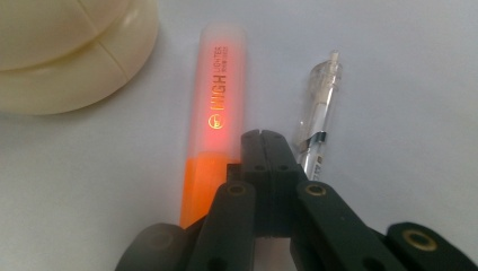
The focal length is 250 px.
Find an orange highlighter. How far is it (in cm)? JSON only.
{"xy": [217, 120], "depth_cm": 11.1}
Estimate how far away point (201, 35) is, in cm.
14.6
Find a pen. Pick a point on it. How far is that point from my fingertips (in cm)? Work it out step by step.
Where the fingertips would meet: pixel (258, 149), depth ≈ 11.2 cm
Pen: pixel (326, 72), depth ≈ 12.8 cm
Forward = object depth − fingertip depth = 12.8 − 11.2 = 1.6 cm
Right of the fingertips ≈ 3.7 cm
Down from the fingertips ≈ -3.9 cm
Total distance = √(forward² + right² + down²) = √(1.6² + 3.7² + (-3.9)²) = 5.6 cm
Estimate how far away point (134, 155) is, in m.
0.116
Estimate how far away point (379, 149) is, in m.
0.121
